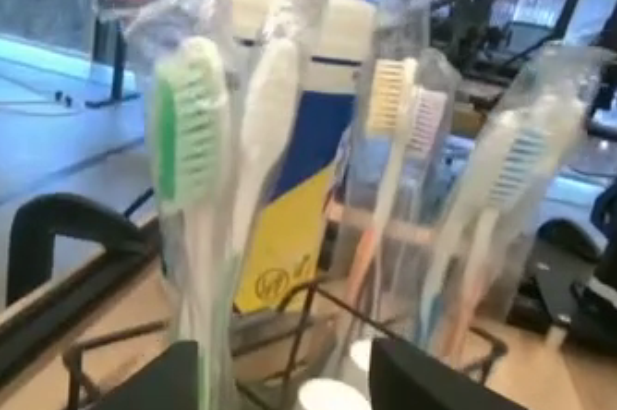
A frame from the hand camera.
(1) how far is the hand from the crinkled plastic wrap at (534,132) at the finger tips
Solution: 10.3 cm
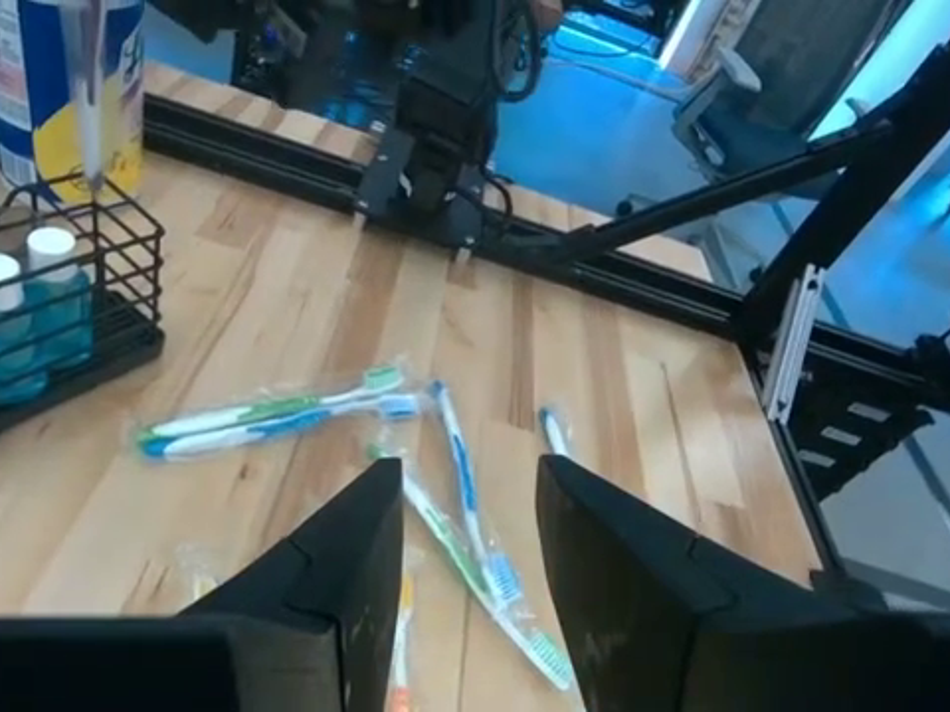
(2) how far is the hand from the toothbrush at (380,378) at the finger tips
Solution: 36.2 cm
